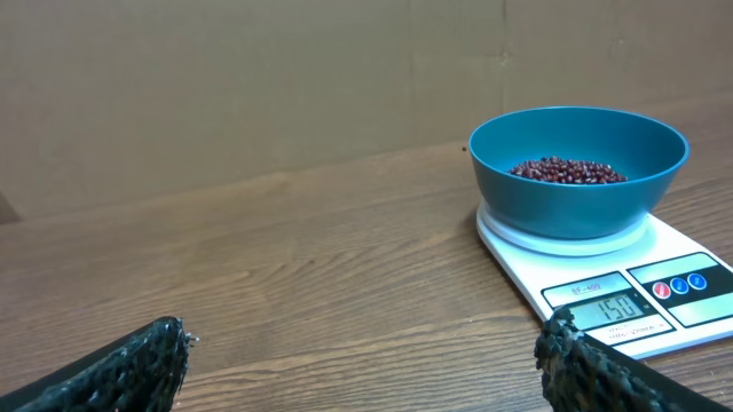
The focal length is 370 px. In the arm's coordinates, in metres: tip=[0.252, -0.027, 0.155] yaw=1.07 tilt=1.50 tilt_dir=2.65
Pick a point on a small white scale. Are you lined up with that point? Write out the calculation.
Small white scale: at (606, 280)
Spot straight below the gripper: below the image
Gap right in the image ≈ 0.166 m
Gap up in the image ≈ 0.153 m
Image right, in the arm's axes = (cos(yaw), sin(yaw)) = (cos(1.07), sin(1.07)) = (0.480, 0.877)
Image up, in the arm's axes = (-sin(yaw), cos(yaw)) = (-0.877, 0.480)
Move = gap right · image right + gap up · image up = 0.166 · (0.480, 0.877) + 0.153 · (-0.877, 0.480) = (-0.055, 0.219) m
Target = tip + move = (0.252, -0.027) + (-0.055, 0.219) = (0.197, 0.192) m
Distance to move = √((-0.055)² + 0.219²) = 0.226 m
Lined up (within 0.02 m)? 0.226 ≥ 0.02, so no
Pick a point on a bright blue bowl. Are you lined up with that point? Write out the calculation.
Bright blue bowl: at (578, 169)
Spot straight below the gripper: below the image
Gap right in the image ≈ 0.194 m
Gap up in the image ≈ 0.267 m
Image right, in the arm's axes = (cos(yaw), sin(yaw)) = (cos(1.07), sin(1.07)) = (0.480, 0.877)
Image up, in the arm's axes = (-sin(yaw), cos(yaw)) = (-0.877, 0.480)
Move = gap right · image right + gap up · image up = 0.194 · (0.480, 0.877) + 0.267 · (-0.877, 0.480) = (-0.141, 0.298) m
Target = tip + move = (0.252, -0.027) + (-0.141, 0.298) = (0.111, 0.271) m
Distance to move = √((-0.141)² + 0.298²) = 0.330 m
Lined up (within 0.02 m)? 0.330 ≥ 0.02, so no
